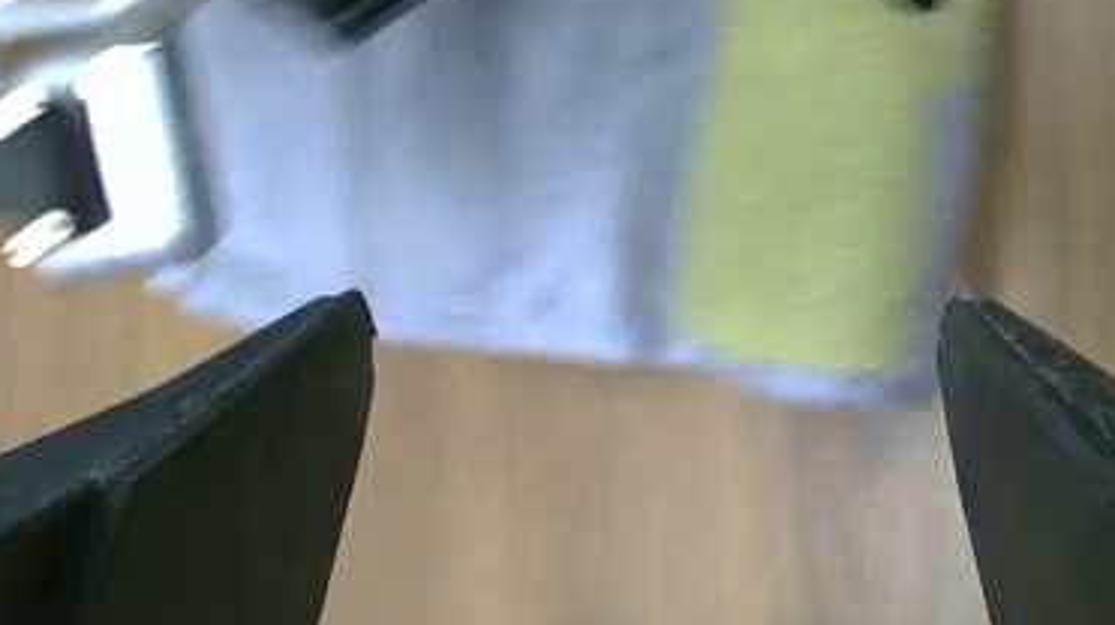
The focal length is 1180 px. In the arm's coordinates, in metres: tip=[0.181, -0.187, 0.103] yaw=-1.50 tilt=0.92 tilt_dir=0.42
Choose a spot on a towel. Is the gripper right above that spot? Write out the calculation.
Towel: at (695, 154)
Spot straight below the gripper: (815, 263)
Error right in the image ~ -0.027 m
Error up in the image ~ 0.019 m
Image right, in the arm's axes = (cos(yaw), sin(yaw)) = (cos(-1.50), sin(-1.50)) = (0.071, -0.997)
Image up, in the arm's axes = (-sin(yaw), cos(yaw)) = (0.997, 0.071)
Move = error right * image right + error up * image up = -0.027 * (0.071, -0.997) + 0.019 * (0.997, 0.071) = (0.017, 0.028) m
Goal = tip + move = (0.181, -0.187) + (0.017, 0.028) = (0.198, -0.159) m
Length of the move = sqrt(0.017**2 + 0.028**2) = 0.033 m
Lined up (within 0.02 m)? 0.033 >= 0.02, so no
